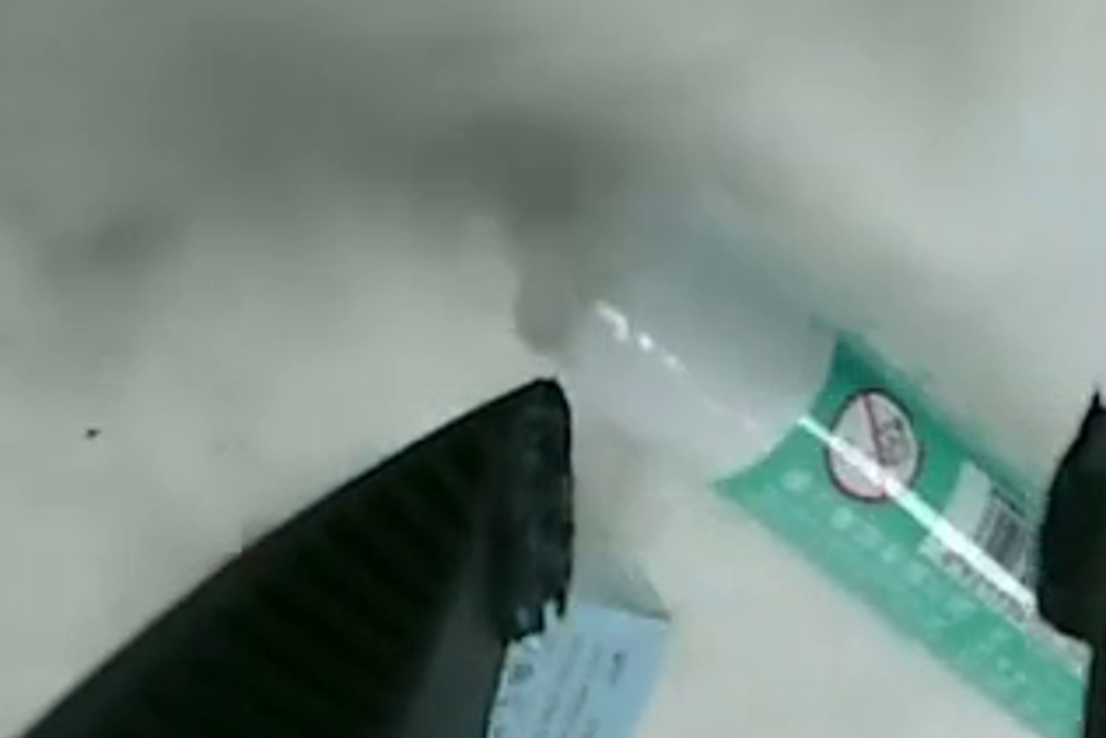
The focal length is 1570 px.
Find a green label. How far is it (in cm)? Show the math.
Position in the image: (925, 526)
Edge pixels: (894, 621), (1009, 471)
Span in the image = √((1009 - 894)² + (621 - 471)²) = 189 px
Physical span ≈ 1.9 cm
Distance from the camera = focal length × physical span / span in the image = 1570 × 1.9 / 189 = 15.8 cm
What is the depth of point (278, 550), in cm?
10.4
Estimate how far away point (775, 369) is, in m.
0.15
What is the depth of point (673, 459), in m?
0.16
